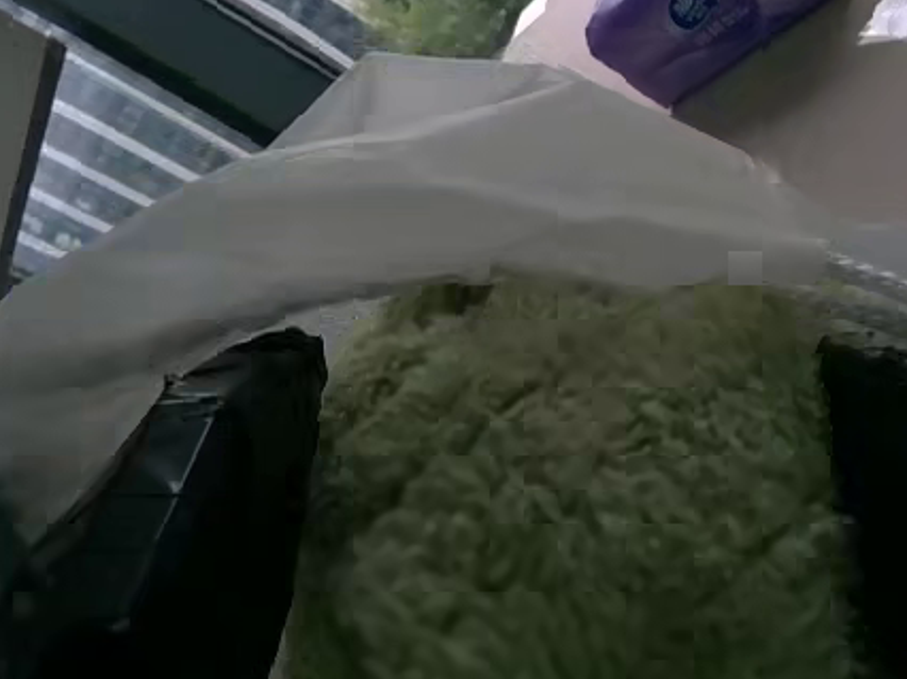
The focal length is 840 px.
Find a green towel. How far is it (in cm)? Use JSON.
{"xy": [571, 573], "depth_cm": 6.8}
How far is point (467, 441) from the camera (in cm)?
7.7
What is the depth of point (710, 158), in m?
0.10
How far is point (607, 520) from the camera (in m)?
0.07
